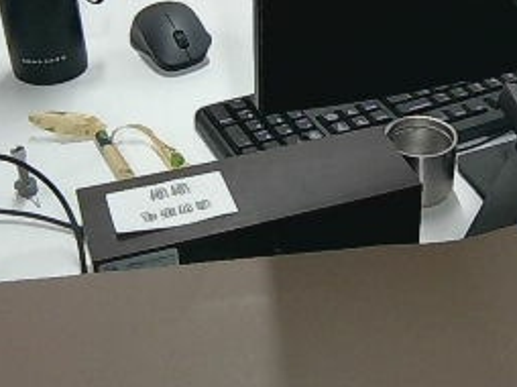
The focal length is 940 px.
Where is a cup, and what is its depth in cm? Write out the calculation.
Position in the image: (424, 141)
Edge pixels: (412, 116), (450, 193)
Size in the image = sqrt((450 - 412)**2 + (193 - 116)**2) = 86 px
Physical size ~ 6.7 cm
Distance = focal length * physical size / size in the image = 940 * 6.7 / 86 = 73.2 cm
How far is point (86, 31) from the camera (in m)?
0.978
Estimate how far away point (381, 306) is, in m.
0.505
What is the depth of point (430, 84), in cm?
63.4
